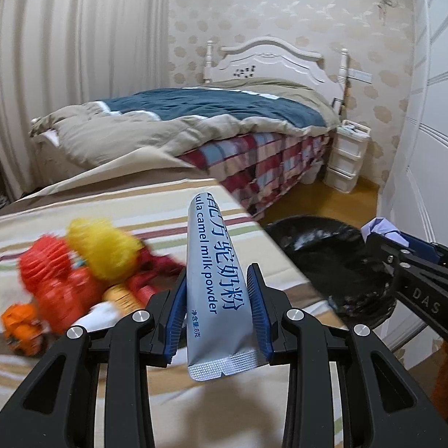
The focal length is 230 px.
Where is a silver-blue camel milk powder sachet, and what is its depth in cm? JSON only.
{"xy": [221, 339], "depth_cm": 8.7}
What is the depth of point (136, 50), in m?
1.67
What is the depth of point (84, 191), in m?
0.34
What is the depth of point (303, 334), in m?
0.06
